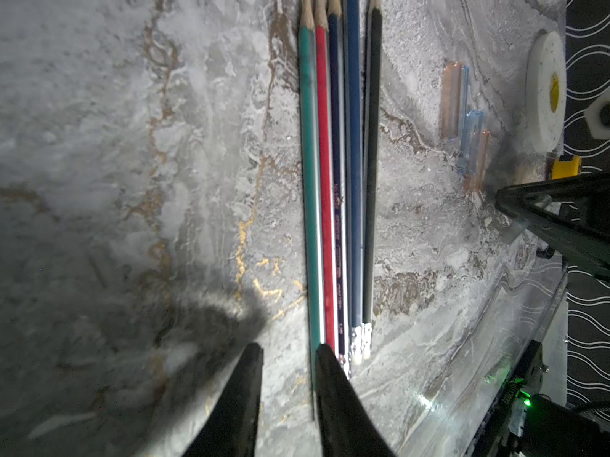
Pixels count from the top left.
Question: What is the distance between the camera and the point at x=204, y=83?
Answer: 0.084 m

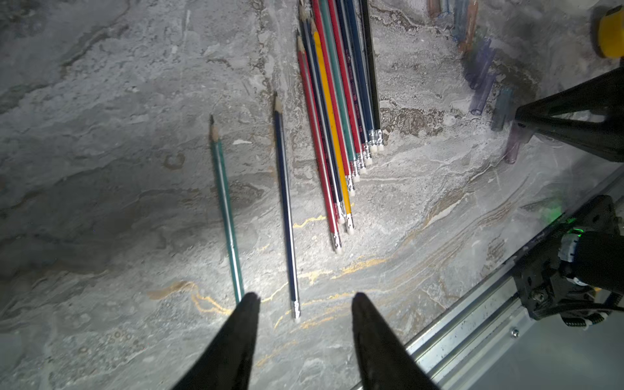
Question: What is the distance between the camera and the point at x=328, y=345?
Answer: 0.202 m

